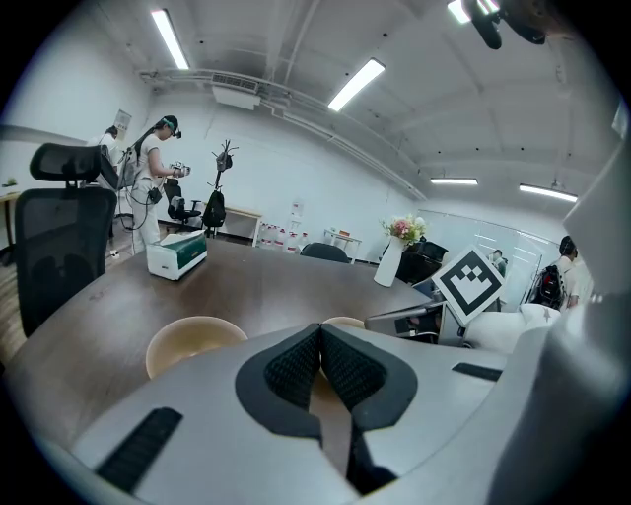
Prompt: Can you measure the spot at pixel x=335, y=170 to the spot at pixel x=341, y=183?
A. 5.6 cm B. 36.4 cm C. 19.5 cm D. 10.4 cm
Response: B

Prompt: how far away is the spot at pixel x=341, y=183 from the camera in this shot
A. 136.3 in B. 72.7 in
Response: A

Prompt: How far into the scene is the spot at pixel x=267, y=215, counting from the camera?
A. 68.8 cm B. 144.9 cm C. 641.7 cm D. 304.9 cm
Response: D

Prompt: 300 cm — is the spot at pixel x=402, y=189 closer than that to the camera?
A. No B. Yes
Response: A

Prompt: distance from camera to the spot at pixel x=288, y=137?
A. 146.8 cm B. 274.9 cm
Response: B

